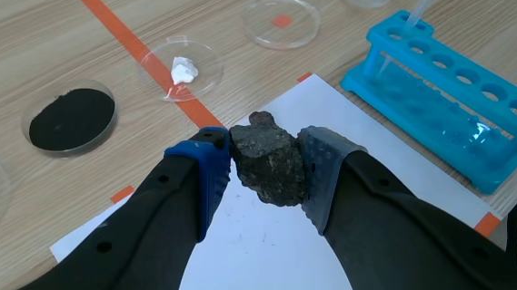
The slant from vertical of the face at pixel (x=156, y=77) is 89 deg.
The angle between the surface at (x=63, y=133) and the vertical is 87 deg.
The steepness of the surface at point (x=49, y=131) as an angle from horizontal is 2 deg.
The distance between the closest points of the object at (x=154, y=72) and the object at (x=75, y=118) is 30 millimetres.
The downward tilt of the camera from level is 56 deg.
